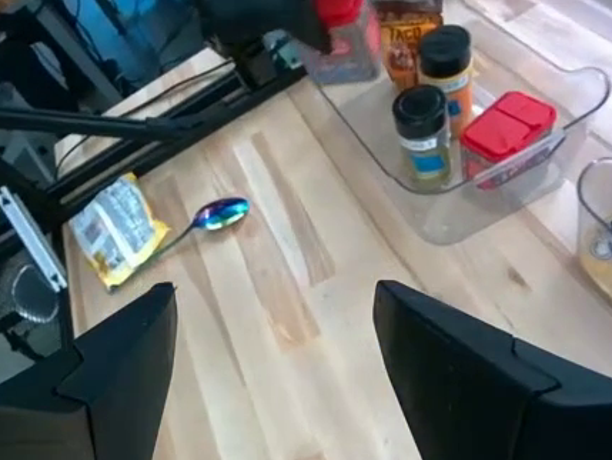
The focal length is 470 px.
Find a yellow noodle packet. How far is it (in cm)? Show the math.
Position in the image: (119, 232)
Edge pixels: (84, 254), (151, 210)
Size in pixels = √((151 − 84)² + (254 − 210)²) = 80 px
Physical size ≈ 10.1 cm
Distance from the camera = focal length × physical size ÷ size in pixels = 470 × 10.1 ÷ 80 = 59.3 cm
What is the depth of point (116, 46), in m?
2.481
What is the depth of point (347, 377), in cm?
41.2
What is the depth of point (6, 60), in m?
1.602
